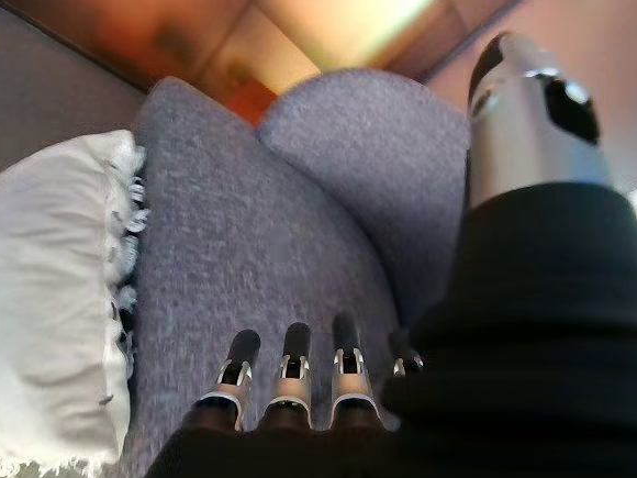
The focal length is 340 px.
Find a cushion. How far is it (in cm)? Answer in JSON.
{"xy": [53, 253], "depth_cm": 34.1}
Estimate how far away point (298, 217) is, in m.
0.613
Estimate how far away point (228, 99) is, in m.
1.136
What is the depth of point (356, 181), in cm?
77.1
